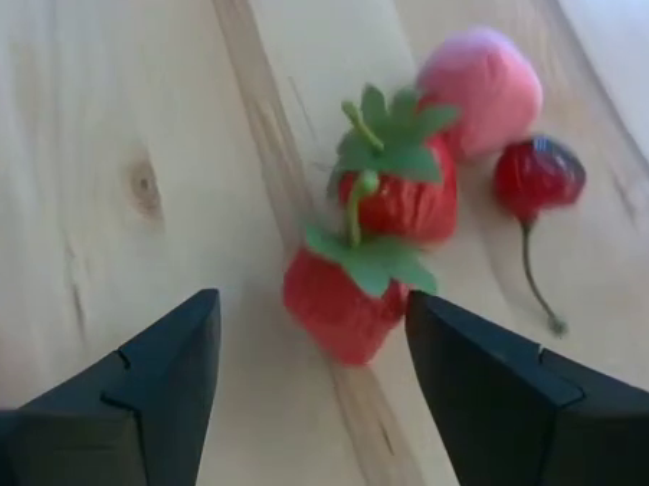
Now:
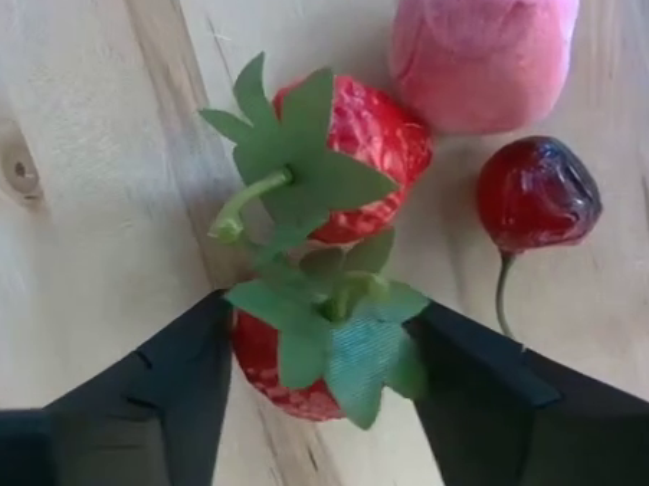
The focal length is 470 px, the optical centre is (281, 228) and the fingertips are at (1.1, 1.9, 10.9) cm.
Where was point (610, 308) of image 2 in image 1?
[616, 277]
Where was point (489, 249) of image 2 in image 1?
[510, 235]
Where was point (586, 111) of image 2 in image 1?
[559, 131]
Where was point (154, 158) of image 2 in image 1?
[250, 173]
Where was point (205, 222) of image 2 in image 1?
[286, 218]
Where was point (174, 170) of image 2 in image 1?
[264, 180]
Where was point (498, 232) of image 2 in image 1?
[517, 201]
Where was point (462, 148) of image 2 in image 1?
[477, 163]
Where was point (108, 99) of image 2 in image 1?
[217, 132]
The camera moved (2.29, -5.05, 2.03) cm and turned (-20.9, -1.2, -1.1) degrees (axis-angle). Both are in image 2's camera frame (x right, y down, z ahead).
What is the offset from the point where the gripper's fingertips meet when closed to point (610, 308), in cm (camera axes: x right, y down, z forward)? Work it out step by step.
Same point in image 1: (616, 277)
Lens distortion: small
Without the rotation = (616, 277) rotated by (20.9, 1.2, 1.1) degrees = (641, 109)
Disparity in y = 109 − 308 = -199 px
Pixels from centre = 109 − 228 = -119 px
Depth = (focal length × move down − pixels from centre × move ahead) ÷ disparity = (470 × (-5.05) − (-119) × 2.03) ÷ (-199) = (-2373.5 − (-241.57)) ÷ (-199) = -2131.93 ÷ (-199) = 10.7 cm
Right of the camera = (x − centre x) × depth ÷ focal length = (610 − 281) × 10.7 ÷ 470 = 7.5 cm
Down from the camera = (y − centre y) × depth ÷ focal length = (308 − 228) × 10.7 ÷ 470 = 1.8 cm
Offset = (right, down, depth) − fingertips = (7.5, 1.8, 10.7) − (1.1, 1.9, 10.9) = (6.4, -0.1, -0.2) cm
Between the fingers? no
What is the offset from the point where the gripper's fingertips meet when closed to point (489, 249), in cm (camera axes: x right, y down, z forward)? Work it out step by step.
Same point in image 1: (510, 235)
Lens distortion: small
Without the rotation = (510, 235) rotated by (20.9, 1.2, 1.1) degrees = (539, 61)
Disparity in y = 61 − 249 = -188 px
Pixels from centre = 61 − 228 = -167 px
Depth = (focal length × move down − pixels from centre × move ahead) ÷ disparity = (470 × (-5.05) − (-167) × 2.03) ÷ (-188) = (-2373.5 − (-339.01)) ÷ (-188) = -2034.49 ÷ (-188) = 10.8 cm
Right of the camera = (x − centre x) × depth ÷ focal length = (489 − 281) × 10.8 ÷ 470 = 4.8 cm
Down from the camera = (y − centre y) × depth ÷ focal length = (249 − 228) × 10.8 ÷ 470 = 0.5 cm
Offset = (right, down, depth) − fingertips = (4.8, 0.5, 10.8) − (1.1, 1.9, 10.9) = (3.7, -1.4, -0.1) cm
Between the fingers? maybe
